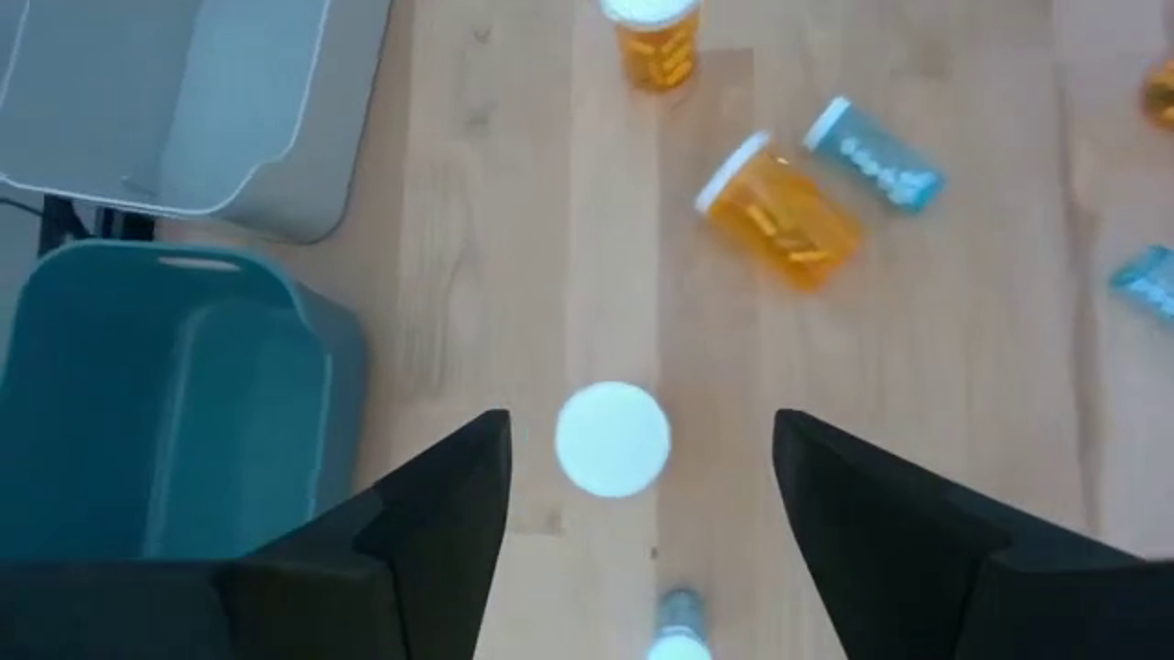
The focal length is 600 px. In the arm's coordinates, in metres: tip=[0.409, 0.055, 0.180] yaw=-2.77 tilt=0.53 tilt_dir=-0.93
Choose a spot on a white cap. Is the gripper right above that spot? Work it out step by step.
White cap: at (613, 440)
Going straight down, the gripper lands at: (668, 435)
Offset right in the image ≈ -0.021 m
Offset up in the image ≈ -0.002 m
Image right, in the arm's axes = (cos(yaw), sin(yaw)) = (cos(-2.77), sin(-2.77)) = (-0.932, -0.363)
Image up, in the arm's axes = (-sin(yaw), cos(yaw)) = (0.363, -0.932)
Move = offset right × image right + offset up × image up = -0.021 × (-0.932, -0.363) + (-0.002) × (0.363, -0.932) = (0.019, 0.009) m
Target = tip + move = (0.409, 0.055) + (0.019, 0.009) = (0.428, 0.064) m
Distance to move = √(0.019² + 0.009²) = 0.021 m
Lined up (within 0.02 m)? 0.021 ≥ 0.02, so no
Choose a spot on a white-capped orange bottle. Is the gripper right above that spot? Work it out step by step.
White-capped orange bottle: at (653, 35)
Going straight down, the gripper lands at: (668, 435)
Offset right in the image ≈ -0.002 m
Offset up in the image ≈ 0.170 m
Image right, in the arm's axes = (cos(yaw), sin(yaw)) = (cos(-2.77), sin(-2.77)) = (-0.932, -0.363)
Image up, in the arm's axes = (-sin(yaw), cos(yaw)) = (0.363, -0.932)
Move = offset right × image right + offset up × image up = -0.002 × (-0.932, -0.363) + 0.170 × (0.363, -0.932) = (0.064, -0.158) m
Target = tip + move = (0.409, 0.055) + (0.064, -0.158) = (0.473, -0.103) m
Distance to move = √(0.064² + (-0.158)²) = 0.170 m
Lined up (within 0.02 m)? 0.170 ≥ 0.02, so no
